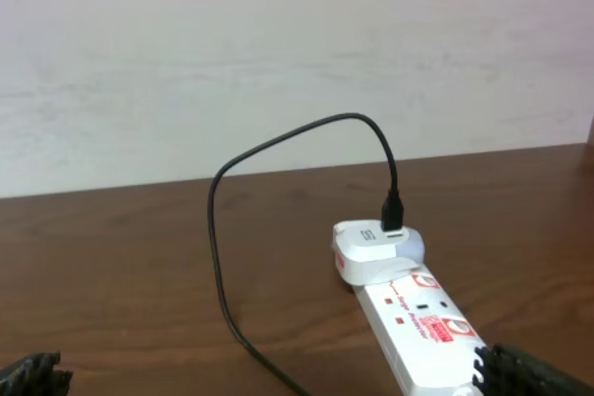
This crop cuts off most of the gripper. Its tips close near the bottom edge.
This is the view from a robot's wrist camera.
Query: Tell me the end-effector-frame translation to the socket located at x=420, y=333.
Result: Right by 0.110m, down by 0.113m and forward by 0.167m
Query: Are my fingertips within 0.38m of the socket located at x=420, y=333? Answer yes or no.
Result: Yes
